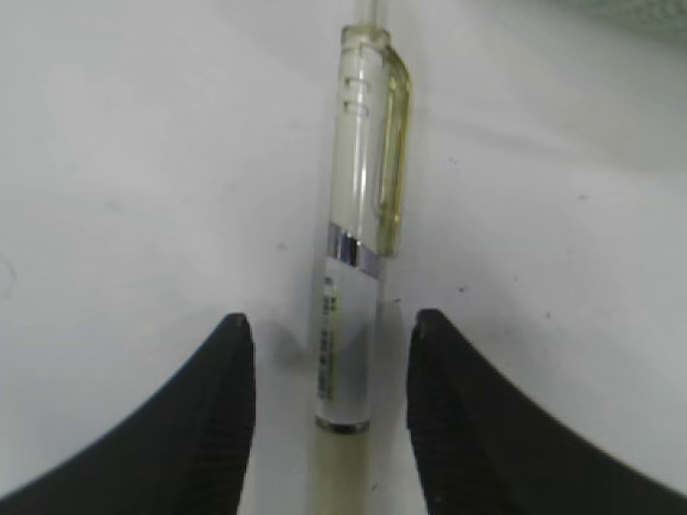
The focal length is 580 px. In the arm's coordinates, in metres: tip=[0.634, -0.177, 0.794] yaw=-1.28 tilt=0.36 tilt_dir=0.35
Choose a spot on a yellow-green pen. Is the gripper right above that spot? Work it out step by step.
Yellow-green pen: at (355, 252)
Going straight down, the gripper lands at: (327, 326)
Offset right in the image ≈ 0.007 m
Offset up in the image ≈ 0.016 m
Image right, in the arm's axes = (cos(yaw), sin(yaw)) = (cos(-1.28), sin(-1.28)) = (0.287, -0.958)
Image up, in the arm's axes = (-sin(yaw), cos(yaw)) = (0.958, 0.287)
Move = offset right * image right + offset up * image up = 0.007 * (0.287, -0.958) + 0.016 * (0.958, 0.287) = (0.017, -0.002) m
Goal = tip + move = (0.634, -0.177) + (0.017, -0.002) = (0.651, -0.179) m
Distance to move = sqrt(0.017^2 + (-0.002)^2) = 0.017 m
Lined up (within 0.02 m)? 0.017 < 0.02, so yes
